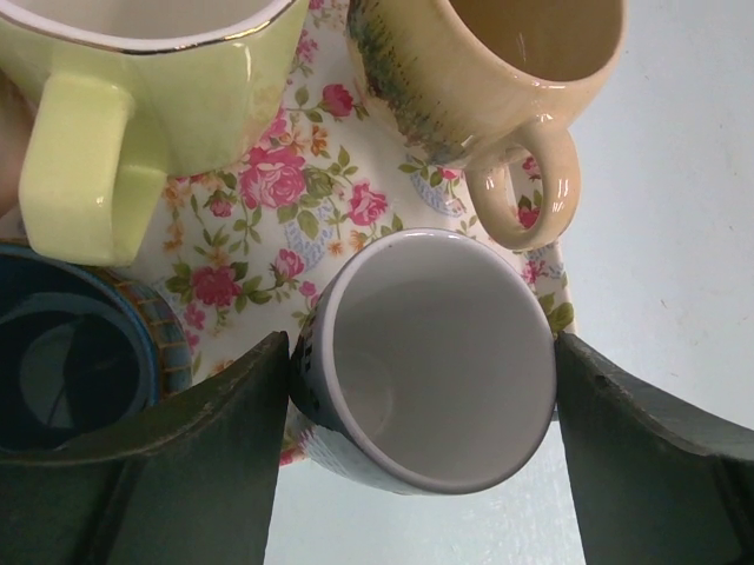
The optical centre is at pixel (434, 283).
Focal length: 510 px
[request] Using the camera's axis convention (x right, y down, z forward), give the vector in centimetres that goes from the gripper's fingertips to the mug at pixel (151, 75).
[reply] (-5.8, -6.3, -4.4)
